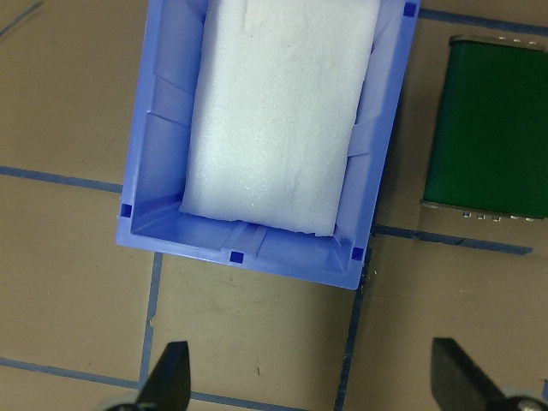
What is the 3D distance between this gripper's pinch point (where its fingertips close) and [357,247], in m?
0.167

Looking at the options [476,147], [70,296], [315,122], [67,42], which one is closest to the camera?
[476,147]

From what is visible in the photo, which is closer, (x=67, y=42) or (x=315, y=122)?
(x=315, y=122)

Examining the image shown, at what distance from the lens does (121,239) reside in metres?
0.322

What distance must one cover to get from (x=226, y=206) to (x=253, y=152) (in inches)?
2.53

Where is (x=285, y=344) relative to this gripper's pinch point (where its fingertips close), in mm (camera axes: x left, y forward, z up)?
(1, 313, -106)

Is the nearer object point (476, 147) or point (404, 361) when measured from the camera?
point (476, 147)

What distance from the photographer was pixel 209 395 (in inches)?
19.05

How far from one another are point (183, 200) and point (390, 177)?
0.756 feet

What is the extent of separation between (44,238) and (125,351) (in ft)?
0.544

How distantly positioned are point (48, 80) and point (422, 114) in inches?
16.60

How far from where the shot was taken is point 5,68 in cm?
44.9

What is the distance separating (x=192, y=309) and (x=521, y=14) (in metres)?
0.492

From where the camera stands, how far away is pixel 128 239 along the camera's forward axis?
322 mm

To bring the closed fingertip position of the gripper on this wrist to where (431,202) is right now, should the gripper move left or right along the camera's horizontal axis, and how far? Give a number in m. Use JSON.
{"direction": "right", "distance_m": 0.135}

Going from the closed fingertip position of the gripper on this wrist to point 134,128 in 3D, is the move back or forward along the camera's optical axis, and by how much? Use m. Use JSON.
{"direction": "forward", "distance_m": 0.154}

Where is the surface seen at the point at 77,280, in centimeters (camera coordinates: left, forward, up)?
(23.7, 47.4, -8.8)

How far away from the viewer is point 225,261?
322 millimetres

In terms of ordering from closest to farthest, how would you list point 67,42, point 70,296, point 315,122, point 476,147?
point 476,147 → point 315,122 → point 67,42 → point 70,296

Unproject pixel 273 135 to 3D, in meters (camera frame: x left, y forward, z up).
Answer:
(0.003, 0.414, 0.075)

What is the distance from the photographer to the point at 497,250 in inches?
17.78

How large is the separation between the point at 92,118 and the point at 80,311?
9.04 inches

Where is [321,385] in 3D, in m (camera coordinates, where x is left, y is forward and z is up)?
(-0.054, 0.477, -0.215)

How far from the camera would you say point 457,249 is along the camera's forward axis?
453mm

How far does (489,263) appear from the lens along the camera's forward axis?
0.454 meters

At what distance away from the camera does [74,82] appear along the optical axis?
1.468ft

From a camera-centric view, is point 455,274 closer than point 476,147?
No
